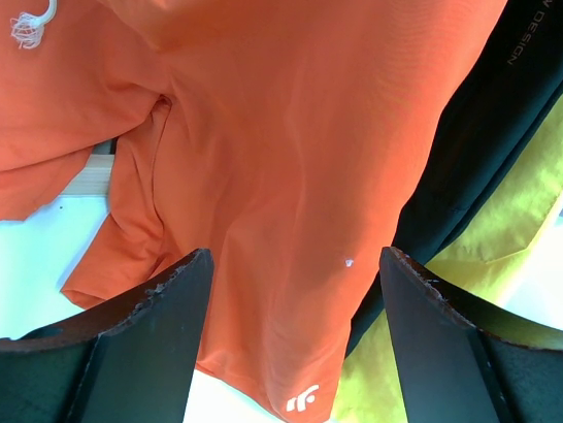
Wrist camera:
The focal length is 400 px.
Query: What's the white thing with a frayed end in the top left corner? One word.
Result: Drawstring
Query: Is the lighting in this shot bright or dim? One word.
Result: Bright
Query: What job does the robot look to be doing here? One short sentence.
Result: It seems to be handling or sorting clothes on a white surface.
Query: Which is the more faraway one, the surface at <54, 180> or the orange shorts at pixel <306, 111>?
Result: surface at <54, 180>
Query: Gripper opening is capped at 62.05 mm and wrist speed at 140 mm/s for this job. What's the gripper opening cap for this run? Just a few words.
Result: 62.05 mm
